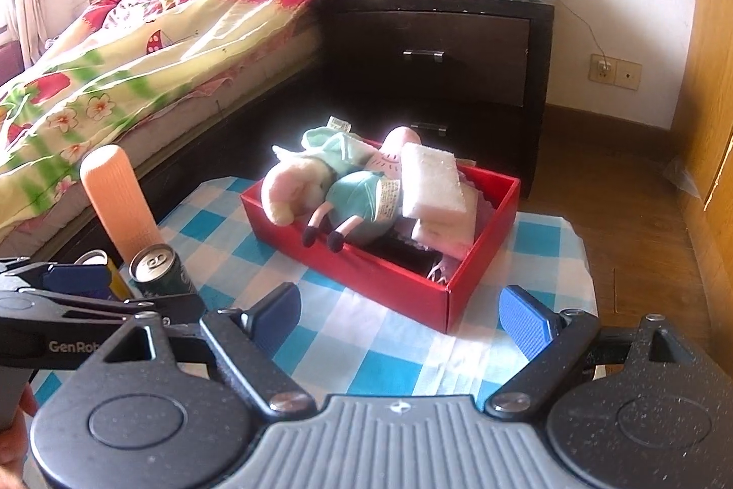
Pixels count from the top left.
What's the distance to the white foam block at <453, 240> from the camera position?
Around 358 mm.
Tell me how far into the scene the red box at <434, 304> sits, measured from the camera.
Around 320 mm.
Range to the white sponge block at <431, 187>?
Around 365 mm.
In the real world, how wide is the white sponge block at <431, 187>?
Around 59 mm.
